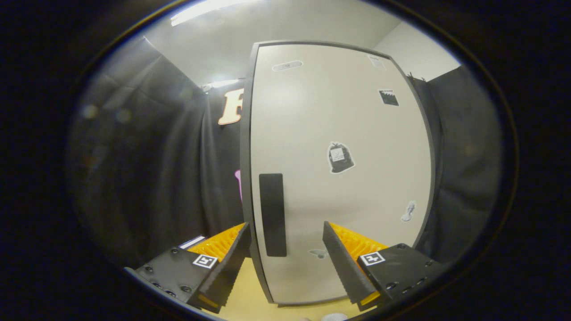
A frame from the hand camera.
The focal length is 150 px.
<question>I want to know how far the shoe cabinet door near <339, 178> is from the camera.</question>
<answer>211mm</answer>
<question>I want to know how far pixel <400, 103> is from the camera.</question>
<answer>206mm</answer>
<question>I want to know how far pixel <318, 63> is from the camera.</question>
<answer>220mm</answer>
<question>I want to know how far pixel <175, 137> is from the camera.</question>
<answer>584mm</answer>
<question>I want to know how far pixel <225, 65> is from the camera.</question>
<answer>1433mm</answer>
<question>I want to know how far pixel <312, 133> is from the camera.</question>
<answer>218mm</answer>
